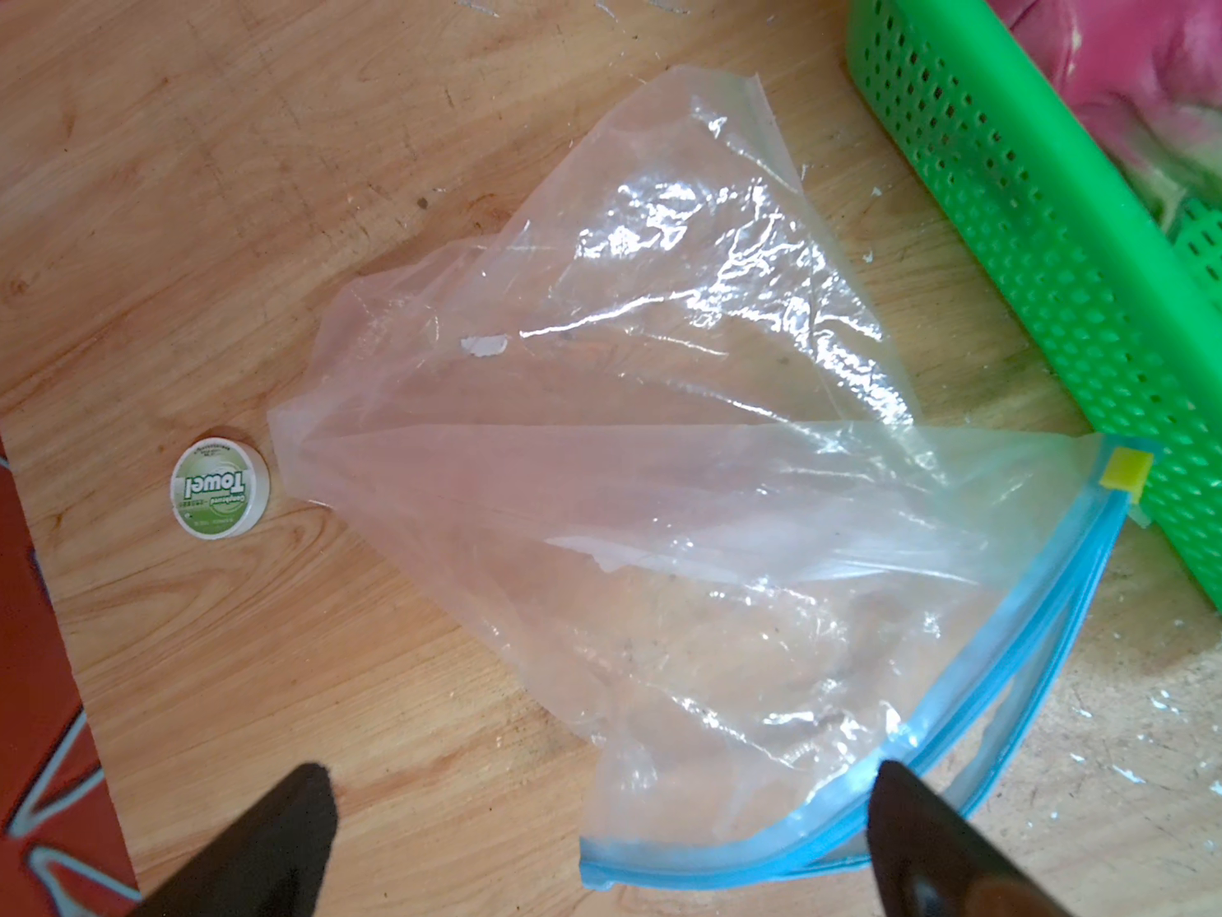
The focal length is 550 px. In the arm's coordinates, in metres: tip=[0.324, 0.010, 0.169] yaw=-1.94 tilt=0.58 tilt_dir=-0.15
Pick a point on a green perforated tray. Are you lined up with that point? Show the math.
Green perforated tray: at (1205, 351)
Where the gripper would land: (642, 634)
Error right in the image ≈ 0.166 m
Error up in the image ≈ 0.089 m
Image right, in the arm's axes = (cos(yaw), sin(yaw)) = (cos(-1.94), sin(-1.94)) = (-0.361, -0.933)
Image up, in the arm's axes = (-sin(yaw), cos(yaw)) = (0.933, -0.361)
Move = error right × image right + error up × image up = 0.166 × (-0.361, -0.933) + 0.089 × (0.933, -0.361) = (0.023, -0.187) m
Goal = tip + move = (0.324, 0.010) + (0.023, -0.187) = (0.347, -0.177) m
Distance to move = √(0.023² + (-0.187)²) = 0.188 m
Lined up (within 0.02 m)? 0.188 ≥ 0.02, so no
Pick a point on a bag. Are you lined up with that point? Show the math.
Bag: at (601, 413)
Where the gripper would land: (642, 634)
Error right in the image ≈ -0.018 m
Error up in the image ≈ 0.093 m
Image right, in the arm's axes = (cos(yaw), sin(yaw)) = (cos(-1.94), sin(-1.94)) = (-0.361, -0.933)
Image up, in the arm's axes = (-sin(yaw), cos(yaw)) = (0.933, -0.361)
Move = error right × image right + error up × image up = -0.018 × (-0.361, -0.933) + 0.093 × (0.933, -0.361) = (0.093, -0.017) m
Goal = tip + move = (0.324, 0.010) + (0.093, -0.017) = (0.417, -0.007) m
Distance to move = √(0.093² + (-0.017)²) = 0.095 m
Lined up (within 0.02 m)? 0.095 ≥ 0.02, so no
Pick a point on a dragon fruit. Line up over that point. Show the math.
Dragon fruit: at (1221, 94)
Where the gripper would land: (642, 634)
Error right in the image ≈ 0.213 m
Error up in the image ≈ 0.189 m
Image right, in the arm's axes = (cos(yaw), sin(yaw)) = (cos(-1.94), sin(-1.94)) = (-0.361, -0.933)
Image up, in the arm's axes = (-sin(yaw), cos(yaw)) = (0.933, -0.361)
Move = error right × image right + error up × image up = 0.213 × (-0.361, -0.933) + 0.189 × (0.933, -0.361) = (0.099, -0.267) m
Goal = tip + move = (0.324, 0.010) + (0.099, -0.267) = (0.423, -0.257) m
Distance to move = √(0.099² + (-0.267)²) = 0.285 m
Lined up already (within 0.02 m)? 0.285 ≥ 0.02, so no
